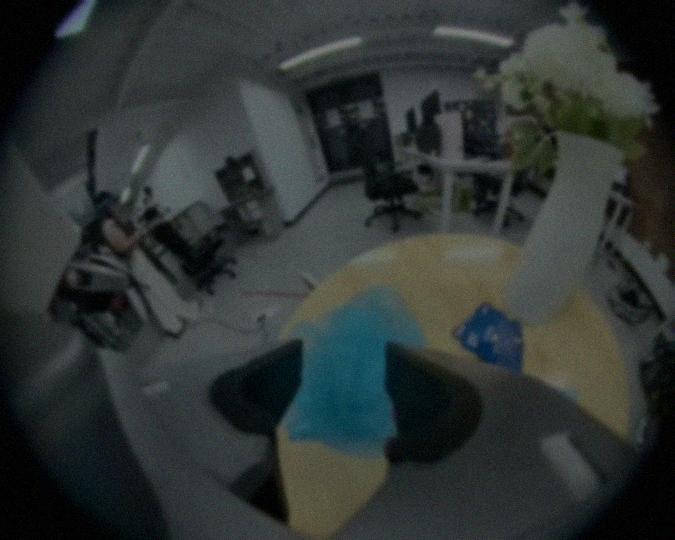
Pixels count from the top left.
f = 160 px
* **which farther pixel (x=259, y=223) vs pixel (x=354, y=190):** Pixel (x=354, y=190).
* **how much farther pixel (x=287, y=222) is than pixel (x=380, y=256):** 2.15m.
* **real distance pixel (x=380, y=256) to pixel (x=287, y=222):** 2.46m.
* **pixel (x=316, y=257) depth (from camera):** 1.67m.
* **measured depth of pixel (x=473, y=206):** 1.79m.
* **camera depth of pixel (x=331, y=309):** 0.27m.
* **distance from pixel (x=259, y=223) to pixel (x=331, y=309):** 2.36m.
